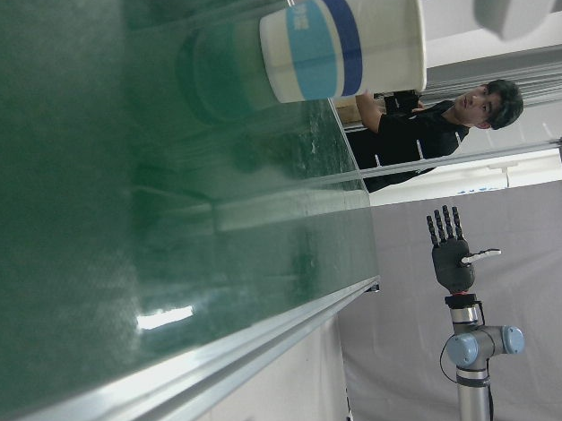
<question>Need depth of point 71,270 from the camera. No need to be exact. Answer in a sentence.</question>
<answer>The camera depth at point 71,270 is 82 mm.</answer>
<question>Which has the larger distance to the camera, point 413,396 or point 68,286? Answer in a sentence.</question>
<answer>In terms of distance to the camera, between point 413,396 and point 68,286 the larger belongs to point 413,396.</answer>
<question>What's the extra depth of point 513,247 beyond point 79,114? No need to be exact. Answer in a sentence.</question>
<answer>The distance from the camera to point 513,247 exceeds that to point 79,114 by 1431 mm.</answer>
